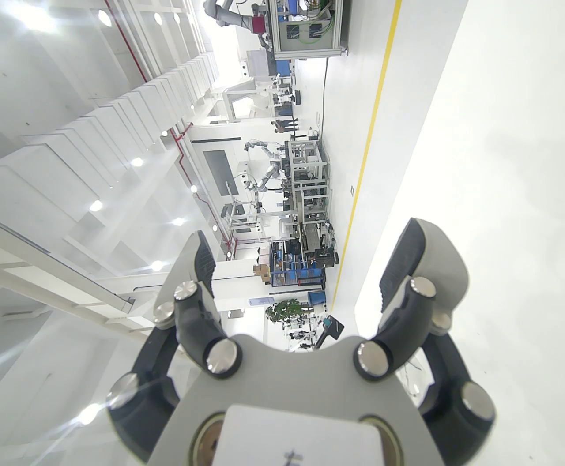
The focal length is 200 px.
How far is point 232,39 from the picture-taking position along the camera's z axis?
5408 mm

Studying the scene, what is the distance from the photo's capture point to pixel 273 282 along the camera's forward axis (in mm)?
5880

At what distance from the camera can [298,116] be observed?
19.842 ft

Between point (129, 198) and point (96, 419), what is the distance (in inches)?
165.74

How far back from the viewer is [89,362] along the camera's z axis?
379.7cm

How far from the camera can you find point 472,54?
0.229m

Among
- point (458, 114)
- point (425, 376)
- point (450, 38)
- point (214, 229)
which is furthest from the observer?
point (214, 229)

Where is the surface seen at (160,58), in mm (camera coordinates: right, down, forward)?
(-3590, -4117, 5065)

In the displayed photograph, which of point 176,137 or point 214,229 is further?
point 214,229

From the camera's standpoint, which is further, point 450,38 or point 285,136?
point 285,136

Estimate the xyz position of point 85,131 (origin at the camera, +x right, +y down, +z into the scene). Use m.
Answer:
(-3.229, -1.308, 2.955)

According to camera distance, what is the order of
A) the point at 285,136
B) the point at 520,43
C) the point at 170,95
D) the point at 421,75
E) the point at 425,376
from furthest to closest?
the point at 285,136, the point at 170,95, the point at 421,75, the point at 425,376, the point at 520,43

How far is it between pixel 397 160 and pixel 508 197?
1.656 m

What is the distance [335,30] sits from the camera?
7.921ft

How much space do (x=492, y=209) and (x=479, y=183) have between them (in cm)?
3.6

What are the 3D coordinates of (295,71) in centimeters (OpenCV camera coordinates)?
(-14.2, -459.0, 613.8)

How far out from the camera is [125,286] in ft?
15.024

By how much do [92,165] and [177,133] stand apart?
3.117m

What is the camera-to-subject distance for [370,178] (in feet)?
7.367

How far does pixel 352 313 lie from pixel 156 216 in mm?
5253

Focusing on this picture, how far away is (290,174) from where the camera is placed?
419.1cm

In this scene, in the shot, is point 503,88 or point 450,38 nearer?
point 503,88

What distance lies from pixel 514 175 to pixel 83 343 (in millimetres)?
6141
